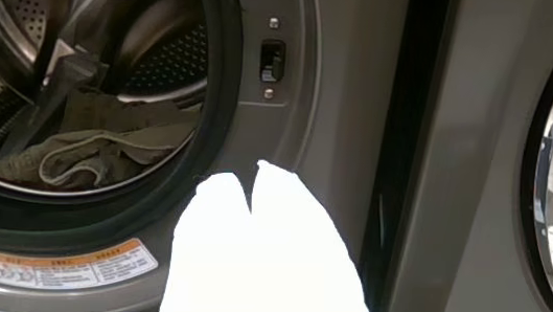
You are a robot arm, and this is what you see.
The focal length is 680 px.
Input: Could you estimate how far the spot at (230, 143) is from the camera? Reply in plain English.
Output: I'd say 0.628 m.
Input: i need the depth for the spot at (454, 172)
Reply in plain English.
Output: I'd estimate 0.580 m.
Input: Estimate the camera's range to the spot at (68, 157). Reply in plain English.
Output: It's roughly 0.779 m from the lens.
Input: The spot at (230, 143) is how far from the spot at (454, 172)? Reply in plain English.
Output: The distance is about 0.196 m.
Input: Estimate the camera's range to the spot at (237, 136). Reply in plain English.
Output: Its depth is about 0.624 m.
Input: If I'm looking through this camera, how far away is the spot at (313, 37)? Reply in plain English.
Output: I'd estimate 0.547 m.
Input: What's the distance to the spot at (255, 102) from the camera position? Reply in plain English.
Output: 0.608 m from the camera.
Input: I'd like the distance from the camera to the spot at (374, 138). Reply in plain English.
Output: I'd say 0.603 m.
